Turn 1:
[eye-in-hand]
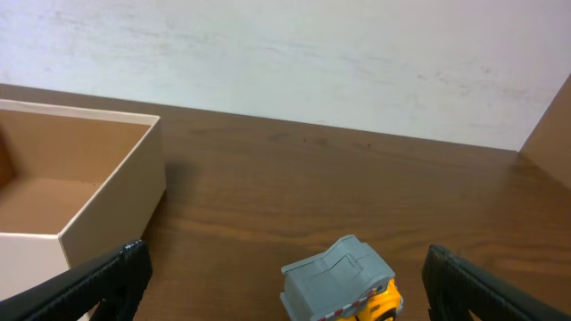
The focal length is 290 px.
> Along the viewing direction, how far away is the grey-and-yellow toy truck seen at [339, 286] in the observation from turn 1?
Approximately 21.3 centimetres
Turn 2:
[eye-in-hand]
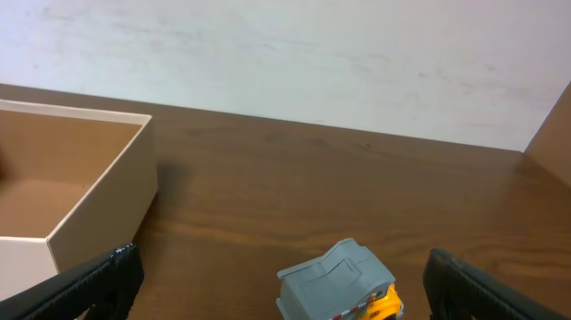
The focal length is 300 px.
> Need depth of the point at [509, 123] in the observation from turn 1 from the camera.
Approximately 62.1 centimetres
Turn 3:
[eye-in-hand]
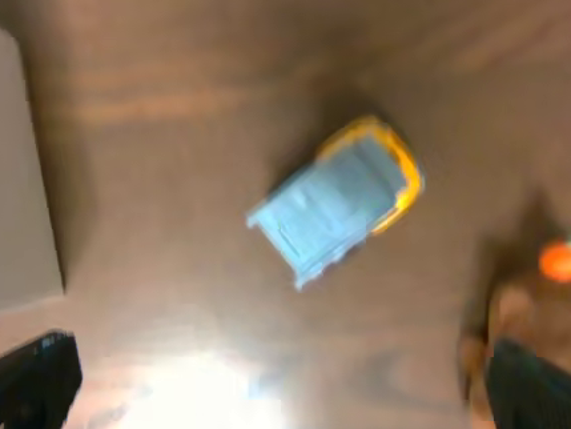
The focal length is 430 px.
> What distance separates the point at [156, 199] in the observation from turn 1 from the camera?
Approximately 34.6 centimetres
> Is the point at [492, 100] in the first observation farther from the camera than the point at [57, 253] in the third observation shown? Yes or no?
Yes
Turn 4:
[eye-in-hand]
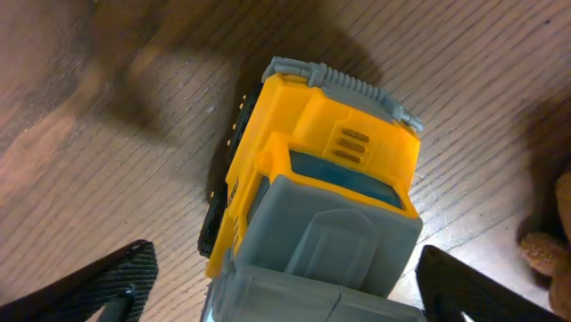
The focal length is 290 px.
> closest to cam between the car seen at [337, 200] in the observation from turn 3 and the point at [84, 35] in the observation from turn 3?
The car seen at [337, 200] in the observation from turn 3
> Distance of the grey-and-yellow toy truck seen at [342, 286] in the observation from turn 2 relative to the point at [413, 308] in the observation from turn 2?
Approximately 11.8 centimetres
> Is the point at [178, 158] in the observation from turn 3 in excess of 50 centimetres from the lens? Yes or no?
No
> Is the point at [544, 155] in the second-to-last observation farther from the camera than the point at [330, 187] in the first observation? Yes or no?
No
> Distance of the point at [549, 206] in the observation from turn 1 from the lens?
Approximately 47.0 centimetres
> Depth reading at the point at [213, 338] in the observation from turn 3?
Approximately 29.5 centimetres
